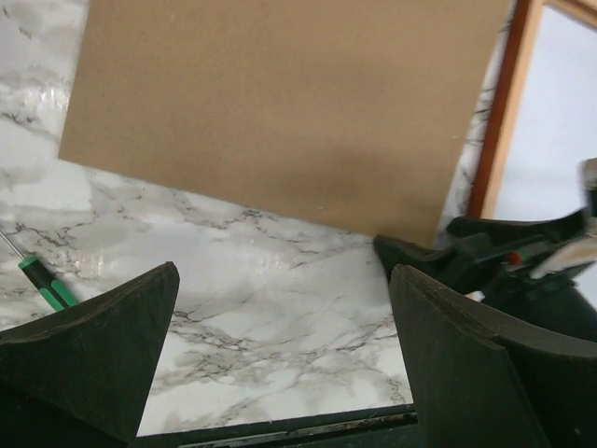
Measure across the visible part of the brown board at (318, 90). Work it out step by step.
True span ≈ 30.8 cm
Edges: (83, 41), (469, 123)
Apparent span = √((469 − 83)² + (123 − 41)²) = 395 px
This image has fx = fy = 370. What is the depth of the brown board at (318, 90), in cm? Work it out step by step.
Depth = focal length × true span ÷ apparent span = 370 × 30.8 ÷ 395 = 28.9 cm
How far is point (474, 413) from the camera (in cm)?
7.9
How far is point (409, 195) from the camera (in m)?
0.327
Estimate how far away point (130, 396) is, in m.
0.107
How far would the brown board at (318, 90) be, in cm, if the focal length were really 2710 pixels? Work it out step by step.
Depth = focal length × true span ÷ apparent span = 2710 × 30.8 ÷ 395 = 211.3 cm
